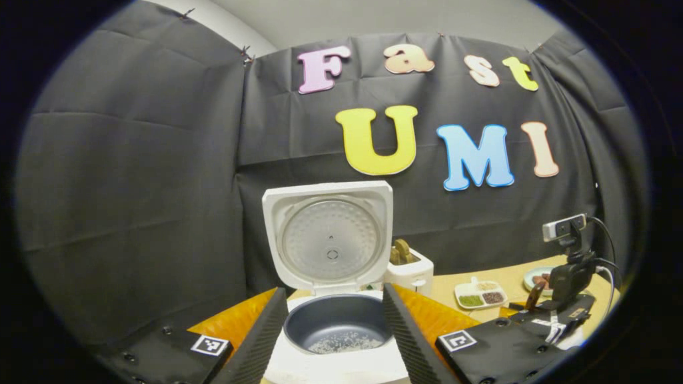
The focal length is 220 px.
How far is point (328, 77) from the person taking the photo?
3.190 feet

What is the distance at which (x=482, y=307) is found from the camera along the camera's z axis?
0.43 m

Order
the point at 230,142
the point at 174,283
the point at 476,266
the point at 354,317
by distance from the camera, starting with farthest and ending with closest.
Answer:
the point at 230,142, the point at 476,266, the point at 174,283, the point at 354,317

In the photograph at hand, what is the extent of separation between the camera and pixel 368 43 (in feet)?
3.12

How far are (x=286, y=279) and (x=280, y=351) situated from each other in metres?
0.20

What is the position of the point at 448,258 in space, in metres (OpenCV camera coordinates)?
(0.483, 0.334, 0.830)

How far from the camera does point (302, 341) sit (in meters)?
0.36

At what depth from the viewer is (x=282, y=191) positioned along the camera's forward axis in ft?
1.31

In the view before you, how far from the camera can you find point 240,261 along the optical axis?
0.91 metres

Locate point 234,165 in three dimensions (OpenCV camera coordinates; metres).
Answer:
(-0.540, -0.154, 0.972)

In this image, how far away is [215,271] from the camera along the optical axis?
2.457 ft

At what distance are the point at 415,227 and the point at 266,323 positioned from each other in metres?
0.86

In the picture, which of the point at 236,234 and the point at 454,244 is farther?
the point at 236,234

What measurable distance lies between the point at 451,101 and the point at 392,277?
2.924 ft

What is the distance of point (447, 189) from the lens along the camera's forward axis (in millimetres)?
843

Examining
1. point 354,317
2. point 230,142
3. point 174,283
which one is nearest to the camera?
point 354,317

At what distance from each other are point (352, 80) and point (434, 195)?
2.437 feet

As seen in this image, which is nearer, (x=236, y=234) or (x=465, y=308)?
(x=465, y=308)

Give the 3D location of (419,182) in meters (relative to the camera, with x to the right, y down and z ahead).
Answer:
(0.333, -0.047, 0.865)

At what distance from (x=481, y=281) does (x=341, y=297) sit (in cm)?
54.0

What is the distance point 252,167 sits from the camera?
989mm

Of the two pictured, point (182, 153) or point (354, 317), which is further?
point (182, 153)

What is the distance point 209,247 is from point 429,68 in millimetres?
1424
